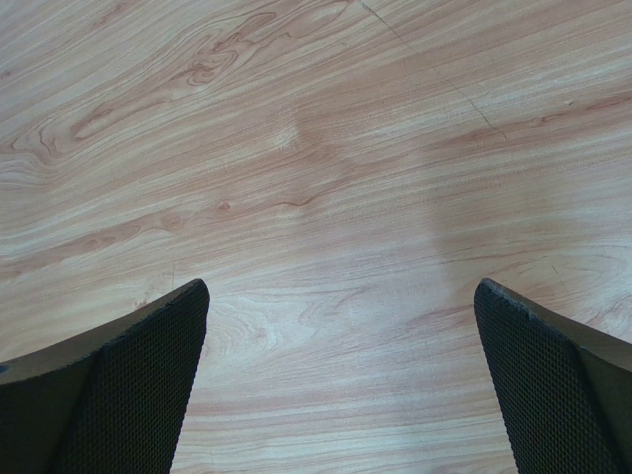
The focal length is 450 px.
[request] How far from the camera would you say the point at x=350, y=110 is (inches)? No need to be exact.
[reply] 11 in.
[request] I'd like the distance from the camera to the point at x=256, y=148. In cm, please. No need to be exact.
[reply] 30 cm.
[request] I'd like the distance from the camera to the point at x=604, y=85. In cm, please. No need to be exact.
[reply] 21 cm.
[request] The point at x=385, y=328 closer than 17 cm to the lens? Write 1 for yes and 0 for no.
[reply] 0
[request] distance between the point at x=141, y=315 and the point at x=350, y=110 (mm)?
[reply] 198 mm.
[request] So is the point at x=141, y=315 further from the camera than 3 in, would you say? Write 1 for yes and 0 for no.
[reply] 1
